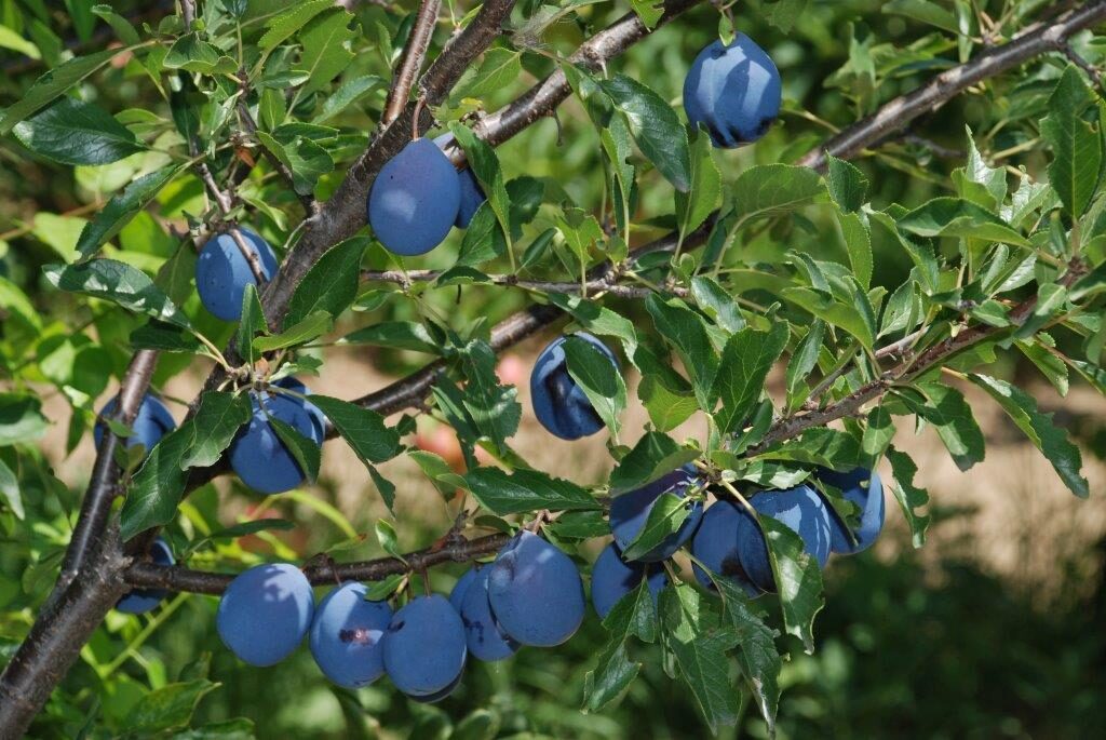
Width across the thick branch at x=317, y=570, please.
About 0.3 in
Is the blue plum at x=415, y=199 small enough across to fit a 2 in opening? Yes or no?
Yes
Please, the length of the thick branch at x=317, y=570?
About 5.8 in
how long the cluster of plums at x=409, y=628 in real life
About 5.4 in
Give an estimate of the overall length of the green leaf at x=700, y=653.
About 2.0 in
